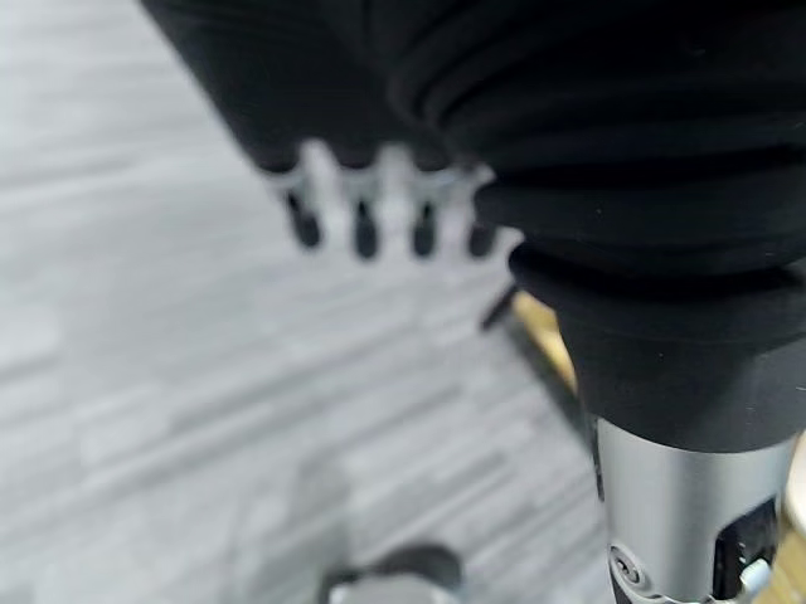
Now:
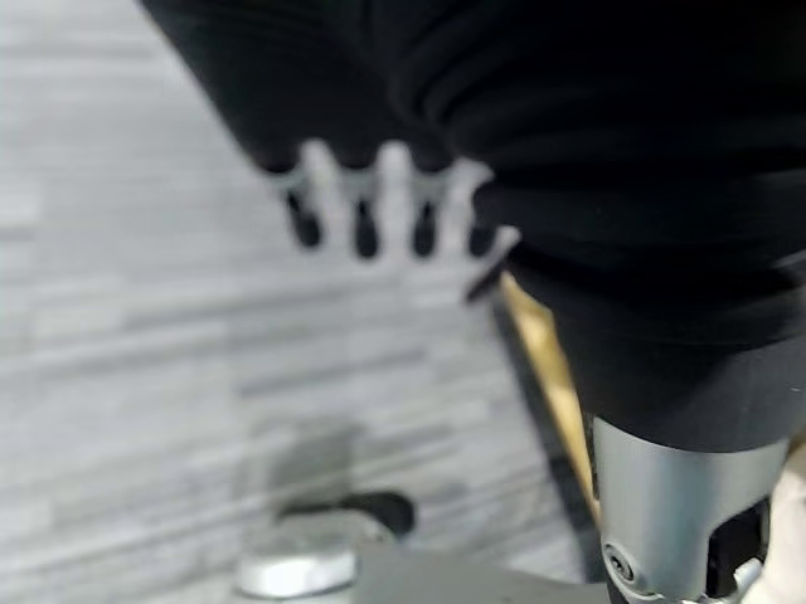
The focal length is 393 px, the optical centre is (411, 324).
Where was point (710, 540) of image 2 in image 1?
on the gripper
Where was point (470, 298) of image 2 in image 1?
[487, 325]
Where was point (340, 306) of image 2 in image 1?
[372, 361]
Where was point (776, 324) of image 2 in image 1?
on the gripper
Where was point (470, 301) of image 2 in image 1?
[487, 328]
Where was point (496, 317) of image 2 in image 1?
[514, 337]
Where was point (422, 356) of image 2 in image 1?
[459, 391]
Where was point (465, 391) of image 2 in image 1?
[506, 415]
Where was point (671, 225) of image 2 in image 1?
on the gripper
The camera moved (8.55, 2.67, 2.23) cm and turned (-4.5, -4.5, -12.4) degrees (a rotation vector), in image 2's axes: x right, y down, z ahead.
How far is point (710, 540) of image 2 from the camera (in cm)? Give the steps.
Match in image 1: it moves with the camera, so can't triangulate
Depth ≈ 10.6 cm
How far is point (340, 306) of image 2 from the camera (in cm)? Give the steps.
Match in image 1: (372, 361)
Lens distortion: small
Corrected for the turn = (372, 361) rotated by (4.5, 4.5, 12.4) degrees = (399, 324)
Disparity in x = 399 - 340 = 59 px
Pixels from centre = 399 - 411 = -12 px
Depth = (focal length × move right - pixels from centre × move ahead) / disparity = (393 × 8.55 - (-12) × 2.23) / 59 = (3360.15 - (-26.76)) / 59 = 3386.91 / 59 = 57.4 cm
